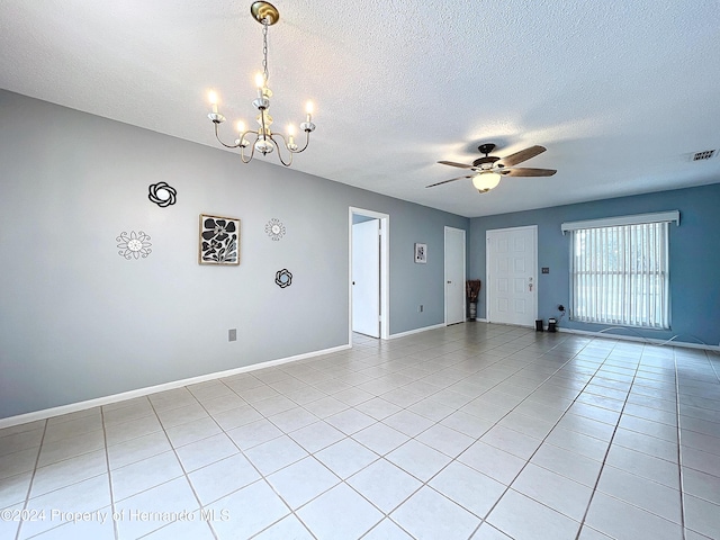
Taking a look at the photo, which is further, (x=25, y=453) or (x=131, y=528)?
(x=25, y=453)

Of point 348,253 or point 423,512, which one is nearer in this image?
point 423,512

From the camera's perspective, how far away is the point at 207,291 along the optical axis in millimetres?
3135

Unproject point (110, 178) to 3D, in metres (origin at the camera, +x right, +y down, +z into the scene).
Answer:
(-2.28, -0.84, 2.61)

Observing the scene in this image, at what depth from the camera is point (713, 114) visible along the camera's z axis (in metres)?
2.41

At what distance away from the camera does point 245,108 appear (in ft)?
7.84

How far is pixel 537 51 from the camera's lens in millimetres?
1733

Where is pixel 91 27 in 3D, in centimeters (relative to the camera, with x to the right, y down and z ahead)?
(-152, -137, 162)

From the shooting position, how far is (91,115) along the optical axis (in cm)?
253

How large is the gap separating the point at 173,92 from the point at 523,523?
3499mm

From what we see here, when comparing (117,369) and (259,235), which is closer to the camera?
(117,369)

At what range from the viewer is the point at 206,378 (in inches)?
123

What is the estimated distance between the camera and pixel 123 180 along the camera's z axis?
266 centimetres

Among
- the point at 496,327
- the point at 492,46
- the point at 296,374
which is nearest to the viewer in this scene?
the point at 492,46

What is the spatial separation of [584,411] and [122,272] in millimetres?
4295

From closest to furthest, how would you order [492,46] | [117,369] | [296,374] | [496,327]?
[492,46], [117,369], [296,374], [496,327]

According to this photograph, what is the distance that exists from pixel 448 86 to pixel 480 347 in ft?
12.4

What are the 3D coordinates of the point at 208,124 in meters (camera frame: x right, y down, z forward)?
(-1.42, -1.37, 2.69)

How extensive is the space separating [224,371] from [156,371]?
0.64 meters

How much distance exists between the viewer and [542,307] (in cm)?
591

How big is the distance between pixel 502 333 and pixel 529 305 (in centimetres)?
112

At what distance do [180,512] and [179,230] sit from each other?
244cm

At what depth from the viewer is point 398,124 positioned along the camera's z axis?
8.63ft
